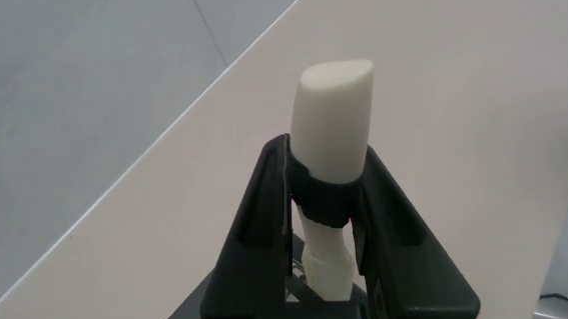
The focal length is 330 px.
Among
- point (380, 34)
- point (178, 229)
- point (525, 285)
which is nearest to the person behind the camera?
point (525, 285)

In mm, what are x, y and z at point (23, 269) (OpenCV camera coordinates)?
(-409, 173, 513)

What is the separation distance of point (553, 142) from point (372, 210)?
53.1cm

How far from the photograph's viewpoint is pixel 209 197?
0.528 meters

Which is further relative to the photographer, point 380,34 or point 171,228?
point 380,34

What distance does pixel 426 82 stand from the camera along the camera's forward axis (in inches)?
22.82

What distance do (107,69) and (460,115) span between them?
0.561 meters

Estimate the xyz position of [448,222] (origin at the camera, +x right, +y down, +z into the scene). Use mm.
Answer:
(217, 84, 420)

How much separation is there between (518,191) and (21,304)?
0.734 m

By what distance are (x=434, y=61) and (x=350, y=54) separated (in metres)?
0.164

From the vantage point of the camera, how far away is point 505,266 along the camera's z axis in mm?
376

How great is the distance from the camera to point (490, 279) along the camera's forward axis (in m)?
0.370

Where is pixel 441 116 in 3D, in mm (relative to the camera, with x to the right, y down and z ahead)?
(258, -71, 526)

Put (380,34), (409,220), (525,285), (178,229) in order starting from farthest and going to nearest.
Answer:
(380,34)
(178,229)
(525,285)
(409,220)

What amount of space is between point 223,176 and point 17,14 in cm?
33.5

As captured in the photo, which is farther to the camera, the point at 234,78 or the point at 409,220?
the point at 234,78

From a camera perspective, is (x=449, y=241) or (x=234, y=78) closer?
(x=449, y=241)

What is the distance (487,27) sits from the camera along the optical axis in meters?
0.639

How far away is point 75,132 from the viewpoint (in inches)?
19.74

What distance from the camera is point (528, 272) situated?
36.7 cm

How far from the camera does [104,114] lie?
52.5cm

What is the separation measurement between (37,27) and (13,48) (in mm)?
39

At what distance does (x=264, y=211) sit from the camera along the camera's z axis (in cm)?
8.3
